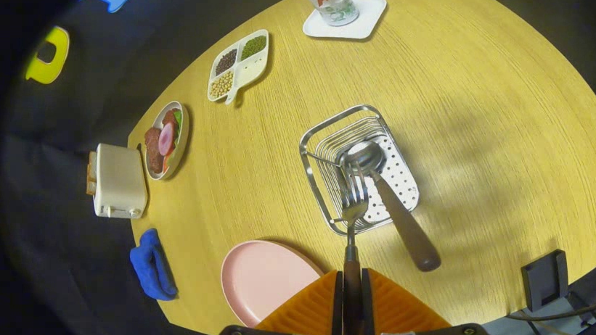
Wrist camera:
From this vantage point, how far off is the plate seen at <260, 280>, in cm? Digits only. 30.8
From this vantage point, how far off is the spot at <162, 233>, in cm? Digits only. 49.1
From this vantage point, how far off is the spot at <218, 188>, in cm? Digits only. 39.5
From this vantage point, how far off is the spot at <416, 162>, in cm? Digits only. 23.8
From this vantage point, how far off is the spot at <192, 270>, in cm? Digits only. 40.9
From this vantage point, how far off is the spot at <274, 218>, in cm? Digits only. 32.0
